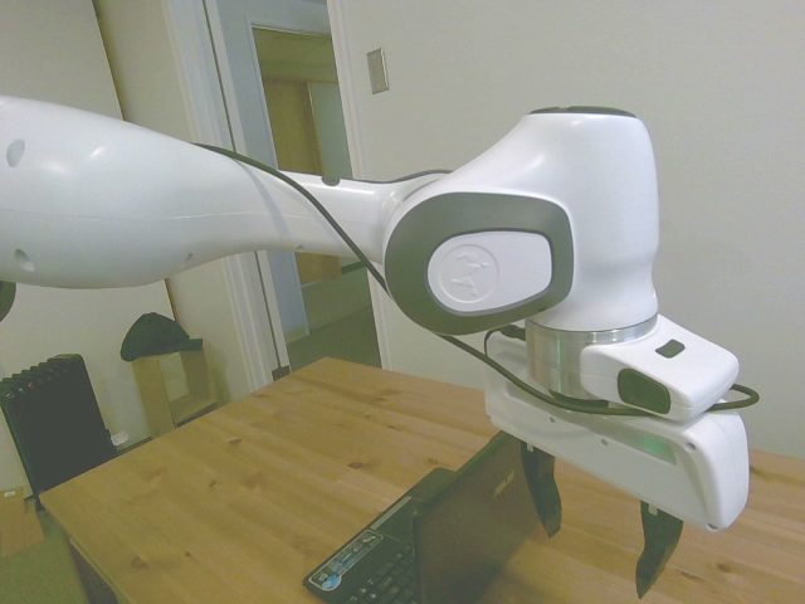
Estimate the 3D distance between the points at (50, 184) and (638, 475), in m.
0.384
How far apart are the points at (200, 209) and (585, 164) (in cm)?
23.6
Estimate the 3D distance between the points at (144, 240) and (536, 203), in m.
0.224
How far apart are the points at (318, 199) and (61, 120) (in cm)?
16.6
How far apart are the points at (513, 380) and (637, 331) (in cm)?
12.2
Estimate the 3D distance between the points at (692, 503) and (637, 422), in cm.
5.5
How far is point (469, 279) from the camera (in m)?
0.275
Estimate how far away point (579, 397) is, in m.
0.334
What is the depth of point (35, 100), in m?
0.275
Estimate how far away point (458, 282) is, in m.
0.276
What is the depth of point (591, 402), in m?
0.329
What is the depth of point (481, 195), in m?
0.275
